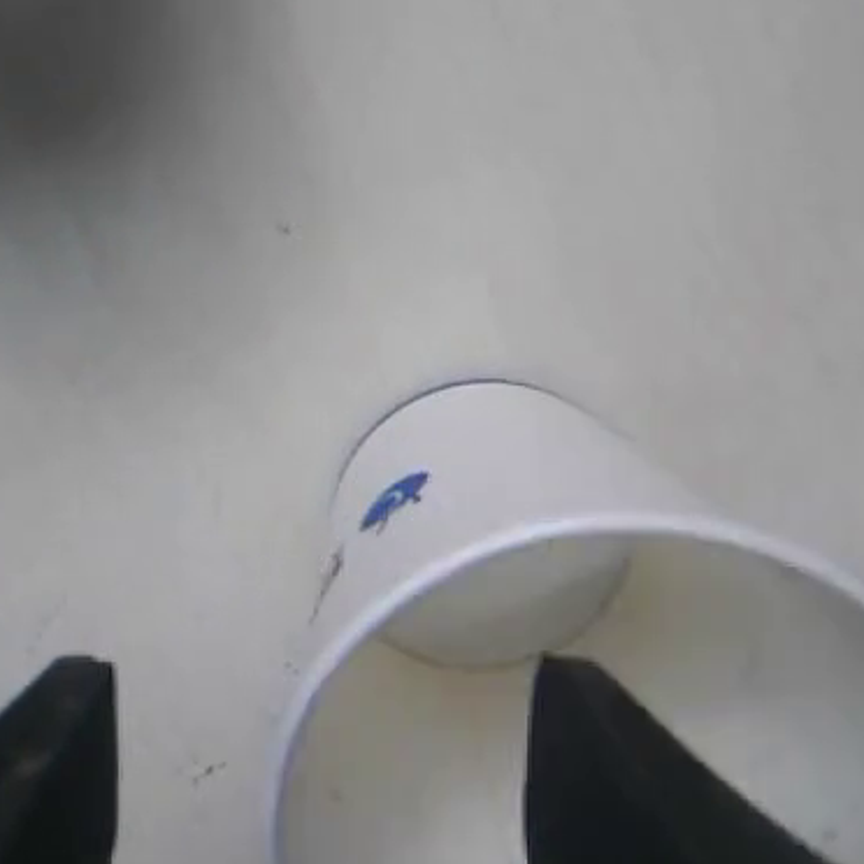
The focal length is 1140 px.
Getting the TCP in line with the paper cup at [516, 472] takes 0.022m to the right and 0.021m up.
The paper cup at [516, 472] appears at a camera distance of 0.133m.
